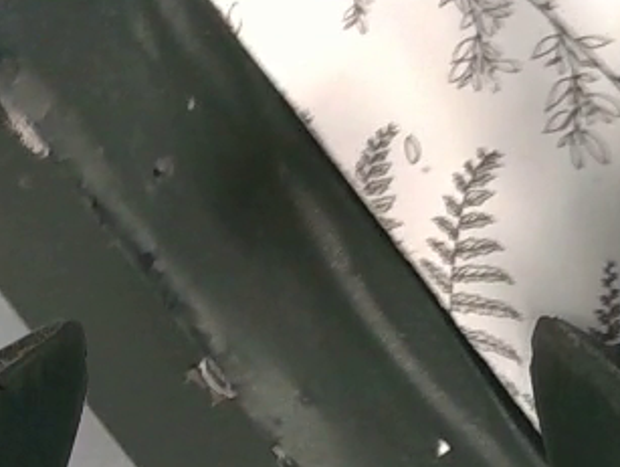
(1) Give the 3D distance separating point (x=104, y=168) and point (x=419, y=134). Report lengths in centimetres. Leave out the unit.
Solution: 8
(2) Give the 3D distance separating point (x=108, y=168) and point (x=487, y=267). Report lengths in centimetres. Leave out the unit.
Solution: 9
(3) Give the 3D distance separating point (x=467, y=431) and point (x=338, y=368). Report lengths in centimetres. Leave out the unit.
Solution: 3
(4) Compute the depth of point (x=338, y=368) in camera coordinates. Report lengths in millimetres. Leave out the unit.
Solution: 182
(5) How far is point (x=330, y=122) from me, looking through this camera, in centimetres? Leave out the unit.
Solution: 15
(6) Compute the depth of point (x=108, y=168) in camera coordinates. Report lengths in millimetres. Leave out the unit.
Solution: 190
